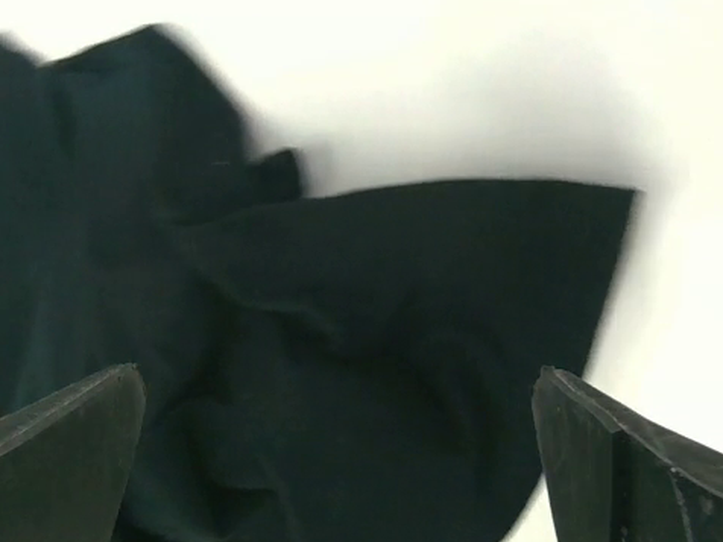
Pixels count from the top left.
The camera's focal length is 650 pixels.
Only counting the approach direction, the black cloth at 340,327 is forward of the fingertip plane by 10 cm.
